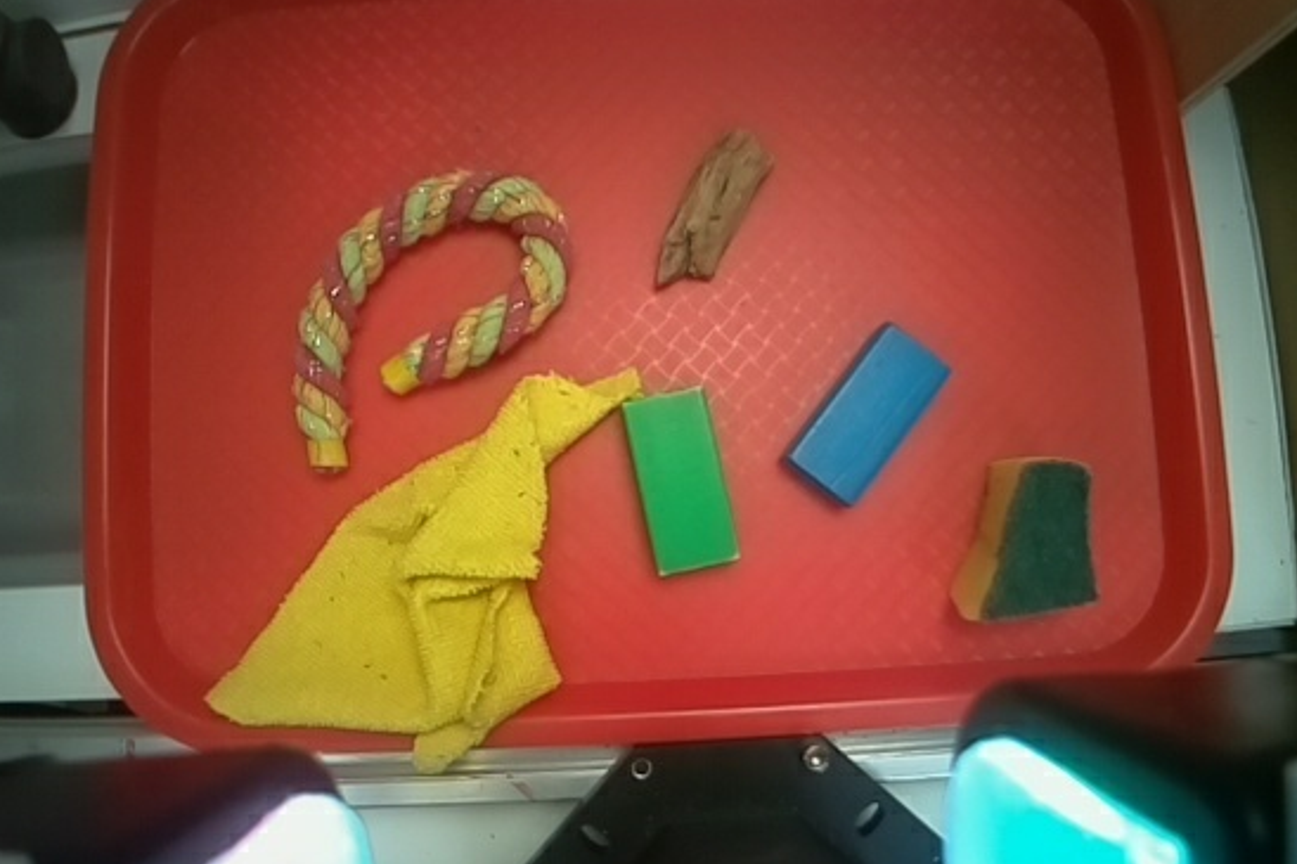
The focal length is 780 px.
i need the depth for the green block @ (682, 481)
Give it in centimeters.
about 26.2 cm
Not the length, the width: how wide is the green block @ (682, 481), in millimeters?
about 29 mm
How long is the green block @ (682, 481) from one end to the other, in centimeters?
about 6.0 cm
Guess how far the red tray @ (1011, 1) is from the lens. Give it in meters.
about 0.292 m
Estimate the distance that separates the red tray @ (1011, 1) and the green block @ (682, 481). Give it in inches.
about 9.1 in
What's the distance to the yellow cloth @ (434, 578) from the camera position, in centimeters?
about 25.2 cm
